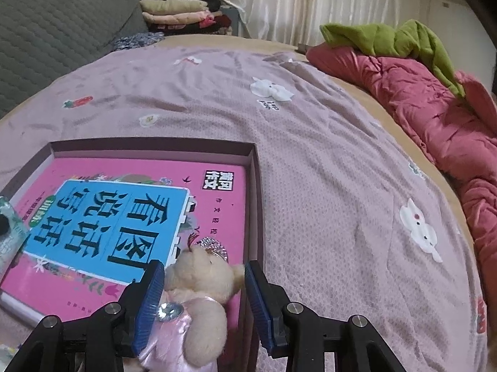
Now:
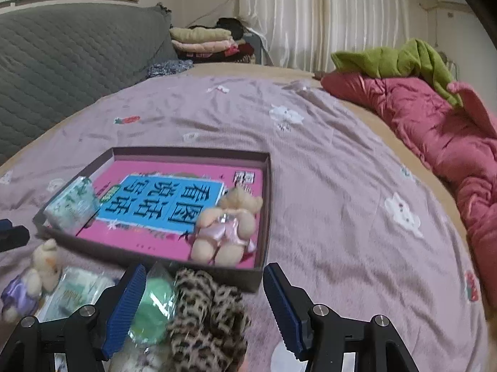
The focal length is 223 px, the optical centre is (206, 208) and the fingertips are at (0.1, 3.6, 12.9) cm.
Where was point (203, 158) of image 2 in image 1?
[163, 151]
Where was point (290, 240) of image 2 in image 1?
[288, 289]
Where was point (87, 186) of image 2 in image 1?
[3, 208]
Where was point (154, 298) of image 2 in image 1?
out of view
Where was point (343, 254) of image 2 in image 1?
[359, 304]
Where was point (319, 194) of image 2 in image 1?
[325, 206]
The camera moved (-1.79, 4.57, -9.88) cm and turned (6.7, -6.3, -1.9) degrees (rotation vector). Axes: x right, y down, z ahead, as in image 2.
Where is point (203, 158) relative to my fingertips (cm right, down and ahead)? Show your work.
In image 1: (163, 151)
Lens distortion: small
With the camera's turn undone = (163, 151) rotated by (-6.7, 6.3, 1.9) degrees = (190, 178)
Shift in y = 178 - 158 = 20 px
Pixels from centre = 178 - 208 = -30 px
Depth = (focal length × move down - pixels from centre × move ahead) / shift = (223 × 4.57 - (-30) × (-9.88)) / 20 = (1019.11 - 296.4) / 20 = 722.71 / 20 = 36.1 cm
Right of the camera ≈ -0.5 cm
Down from the camera ≈ -8.3 cm
Offset = (right, down, depth) - fingertips = (-0.5, -8.3, 36.1) - (0.1, 3.6, 12.9) = (-0.6, -11.9, 23.2) cm
Between the fingers? no
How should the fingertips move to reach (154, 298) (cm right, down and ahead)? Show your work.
In image 1: out of view, so can't triangulate
Depth by eye ≈ 14.9 cm
Right of the camera ≈ -3.8 cm
Down from the camera ≈ 6.6 cm
Offset = (right, down, depth) - fingertips = (-3.8, 6.6, 14.9) - (0.1, 3.6, 12.9) = (-3.9, 3.0, 2.0) cm
Between the fingers? no
